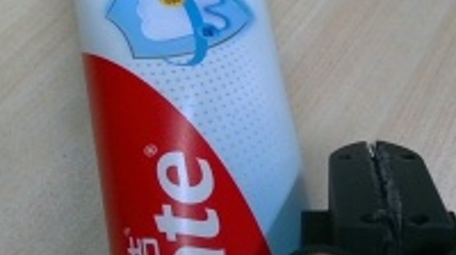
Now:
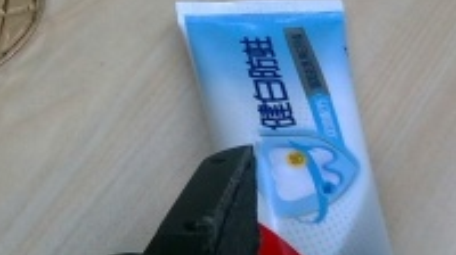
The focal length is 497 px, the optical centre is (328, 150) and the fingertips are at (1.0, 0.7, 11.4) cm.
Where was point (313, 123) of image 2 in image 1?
out of view
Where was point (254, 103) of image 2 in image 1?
out of view
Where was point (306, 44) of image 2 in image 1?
out of view
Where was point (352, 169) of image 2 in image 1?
[243, 17]
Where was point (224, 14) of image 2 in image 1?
out of view
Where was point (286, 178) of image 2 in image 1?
[155, 17]
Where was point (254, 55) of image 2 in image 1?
out of view
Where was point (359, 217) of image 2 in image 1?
[247, 65]
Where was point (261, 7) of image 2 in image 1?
out of view
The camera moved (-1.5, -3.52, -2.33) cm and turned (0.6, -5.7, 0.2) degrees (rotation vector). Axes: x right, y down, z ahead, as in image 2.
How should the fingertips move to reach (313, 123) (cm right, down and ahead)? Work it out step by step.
In image 1: out of view, so can't triangulate
Estimated depth ≈ 14.6 cm
Right of the camera = (x - centre x) * depth / focal length = (313 - 328) * 14.6 / 497 = -0.4 cm
Down from the camera = (y - centre y) * depth / focal length = (123 - 150) * 14.6 / 497 = -0.8 cm
From the fingertips = (right, down, depth) - fingertips = (-0.4, -0.8, 14.6) - (1.0, 0.7, 11.4) = (-1.4, -1.5, 3.2) cm
Would the fingertips close on that exact spot? no
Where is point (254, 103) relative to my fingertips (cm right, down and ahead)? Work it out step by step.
In image 1: out of view, so can't triangulate
Estimated depth ≈ 14.8 cm
Right of the camera = (x - centre x) * depth / focal length = (254 - 328) * 14.8 / 497 = -2.2 cm
Down from the camera = (y - centre y) * depth / focal length = (103 - 150) * 14.8 / 497 = -1.4 cm
From the fingertips = (right, down, depth) - fingertips = (-2.2, -1.4, 14.8) - (1.0, 0.7, 11.4) = (-3.2, -2.1, 3.4) cm
Would the fingertips close on that exact spot? no
